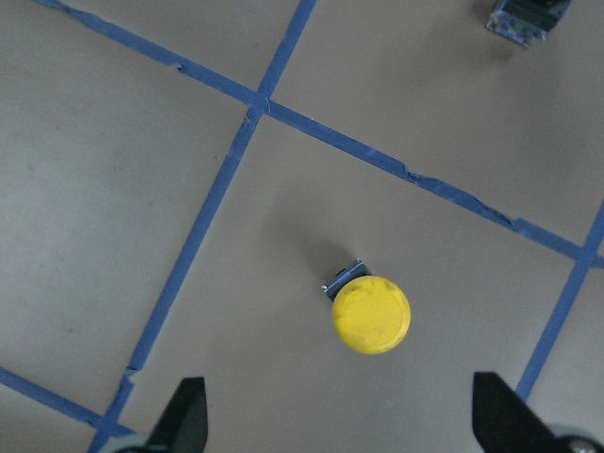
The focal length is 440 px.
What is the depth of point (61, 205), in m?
0.291
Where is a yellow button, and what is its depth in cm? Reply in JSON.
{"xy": [372, 310], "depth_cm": 21.2}
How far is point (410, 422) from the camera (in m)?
0.289
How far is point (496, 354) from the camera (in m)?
0.287
